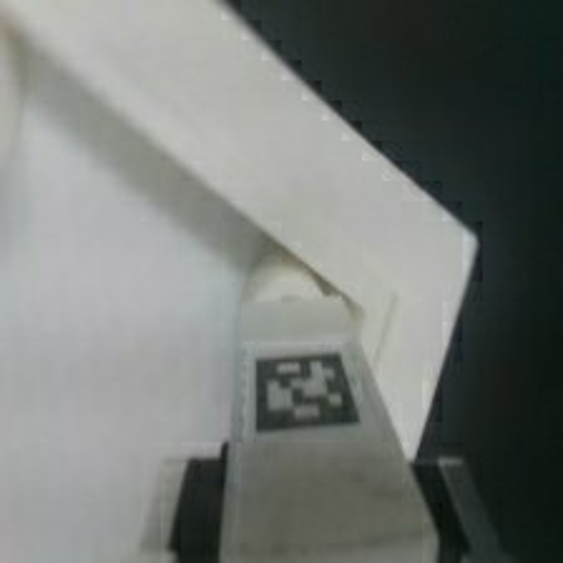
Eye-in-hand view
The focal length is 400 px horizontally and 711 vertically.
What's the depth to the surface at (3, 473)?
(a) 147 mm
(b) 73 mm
a
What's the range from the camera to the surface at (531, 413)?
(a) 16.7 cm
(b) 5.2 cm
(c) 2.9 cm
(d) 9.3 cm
a
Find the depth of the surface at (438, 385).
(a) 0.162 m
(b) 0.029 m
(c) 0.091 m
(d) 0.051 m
a
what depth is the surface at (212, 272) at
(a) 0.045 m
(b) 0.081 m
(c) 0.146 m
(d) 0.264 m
c
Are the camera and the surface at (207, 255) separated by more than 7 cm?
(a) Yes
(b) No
a
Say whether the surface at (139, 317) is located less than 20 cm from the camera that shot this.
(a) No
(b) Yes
b
